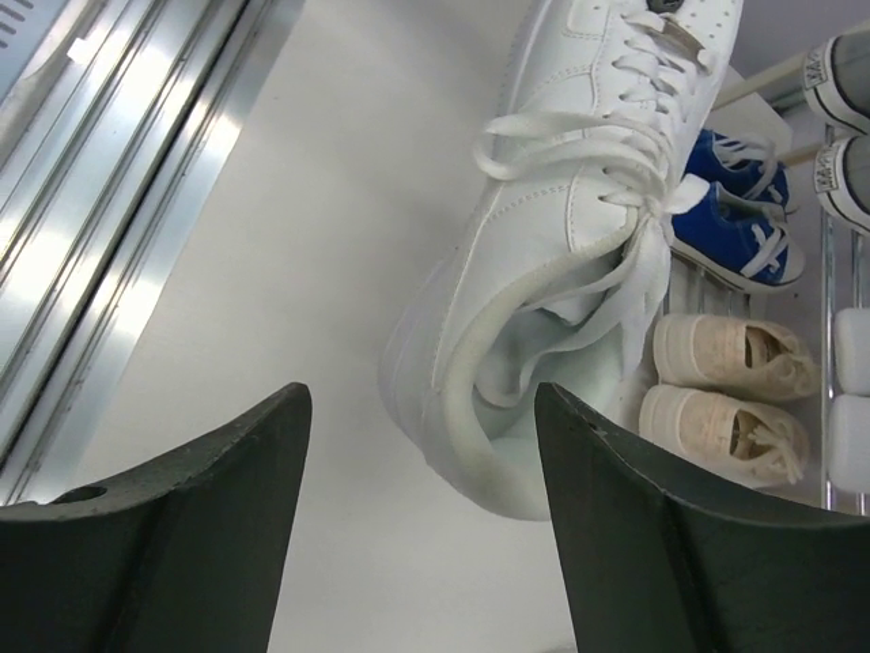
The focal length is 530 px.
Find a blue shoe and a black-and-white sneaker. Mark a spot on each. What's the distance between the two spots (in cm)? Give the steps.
Blue shoe: pixel (726, 237), depth ≈ 58.2 cm
Black-and-white sneaker: pixel (838, 64), depth ≈ 43.7 cm
Difference across the image ≈ 11.8 cm
Depth difference = 58.2 - 43.7 = 14.5 cm
Total distance = √(difference across the image² + depth difference²) = √(11.8² + 14.5²) = 18.7 cm
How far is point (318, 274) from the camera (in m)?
0.430
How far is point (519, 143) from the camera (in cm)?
19.2
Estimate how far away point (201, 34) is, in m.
0.398
